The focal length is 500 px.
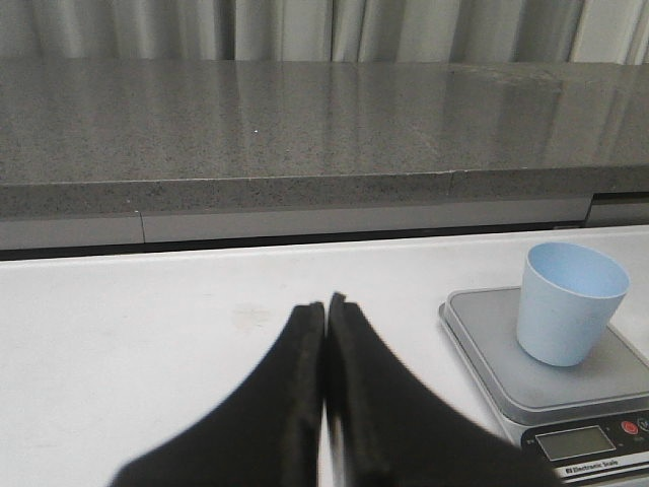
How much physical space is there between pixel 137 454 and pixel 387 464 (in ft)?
1.220

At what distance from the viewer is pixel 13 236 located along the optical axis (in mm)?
569

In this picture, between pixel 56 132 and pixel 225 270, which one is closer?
pixel 225 270

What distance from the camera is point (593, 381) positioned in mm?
402

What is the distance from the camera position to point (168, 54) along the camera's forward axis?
1108 millimetres

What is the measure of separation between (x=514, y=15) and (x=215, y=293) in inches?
39.96

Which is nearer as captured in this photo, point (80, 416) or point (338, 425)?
point (338, 425)

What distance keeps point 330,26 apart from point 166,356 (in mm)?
873

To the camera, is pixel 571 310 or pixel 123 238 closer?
pixel 571 310

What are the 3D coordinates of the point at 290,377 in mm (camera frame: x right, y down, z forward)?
(-6, 26, 84)

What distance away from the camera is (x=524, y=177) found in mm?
632

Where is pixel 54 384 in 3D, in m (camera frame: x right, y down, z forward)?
(-0.229, 0.138, 0.424)

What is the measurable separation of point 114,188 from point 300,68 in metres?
0.620

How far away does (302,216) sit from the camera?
24.38 inches

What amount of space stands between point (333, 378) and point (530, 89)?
1.005 metres

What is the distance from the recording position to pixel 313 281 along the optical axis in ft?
1.851

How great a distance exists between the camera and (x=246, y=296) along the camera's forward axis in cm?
53.6

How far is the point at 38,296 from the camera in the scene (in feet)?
1.708

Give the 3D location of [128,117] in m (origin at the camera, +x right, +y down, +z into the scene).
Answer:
(-0.290, -0.153, 0.736)

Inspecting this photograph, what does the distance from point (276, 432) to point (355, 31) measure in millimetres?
1151

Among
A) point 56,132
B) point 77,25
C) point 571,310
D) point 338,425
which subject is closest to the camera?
point 338,425

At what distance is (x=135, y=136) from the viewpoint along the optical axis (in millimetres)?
671

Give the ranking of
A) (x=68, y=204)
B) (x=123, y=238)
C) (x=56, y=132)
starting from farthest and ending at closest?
(x=56, y=132) > (x=123, y=238) > (x=68, y=204)
